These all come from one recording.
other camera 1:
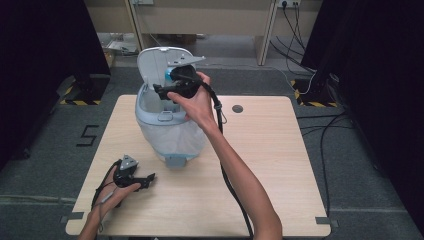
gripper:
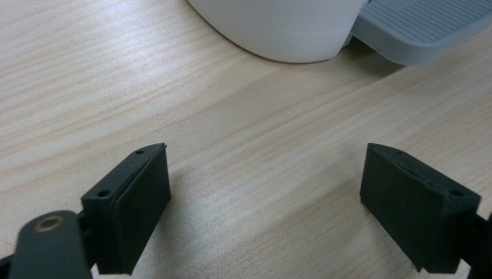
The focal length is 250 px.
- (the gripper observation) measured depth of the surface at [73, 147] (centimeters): 11.8
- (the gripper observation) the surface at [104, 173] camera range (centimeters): 11.2
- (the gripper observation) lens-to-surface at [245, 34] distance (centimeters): 13.9
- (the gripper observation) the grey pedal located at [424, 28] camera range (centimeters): 11.4
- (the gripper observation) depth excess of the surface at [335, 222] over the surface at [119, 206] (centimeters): 4.4
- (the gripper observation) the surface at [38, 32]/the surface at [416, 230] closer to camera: surface at [416, 230]
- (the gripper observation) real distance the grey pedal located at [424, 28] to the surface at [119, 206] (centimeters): 14.1
